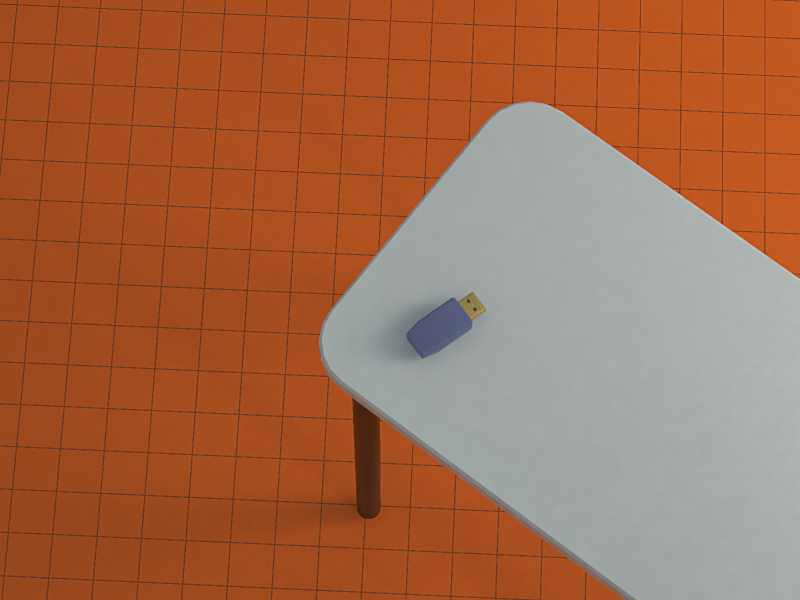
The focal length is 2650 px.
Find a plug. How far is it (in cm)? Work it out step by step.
Position in the image: (444, 325)
Opposite edges: (413, 346), (479, 301)
Apparent size = √((479 − 413)² + (346 − 301)²) = 80 px
True size ≈ 2.8 cm
Distance = focal length × true size / apparent size = 2650 × 2.8 / 80 = 92.7 cm
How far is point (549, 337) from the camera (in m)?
0.915
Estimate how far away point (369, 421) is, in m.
0.971
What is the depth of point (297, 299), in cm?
114.0
